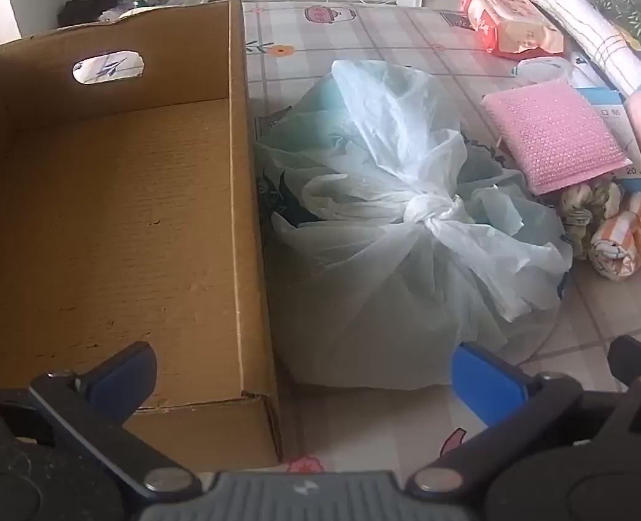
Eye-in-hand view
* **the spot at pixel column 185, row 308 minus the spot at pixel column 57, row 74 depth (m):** -0.09
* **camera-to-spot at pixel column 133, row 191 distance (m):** 0.37
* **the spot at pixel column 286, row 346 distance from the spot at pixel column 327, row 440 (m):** 0.06
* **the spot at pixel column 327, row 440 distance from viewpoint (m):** 0.25
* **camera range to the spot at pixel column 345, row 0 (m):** 1.77
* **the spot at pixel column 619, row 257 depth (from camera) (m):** 0.30
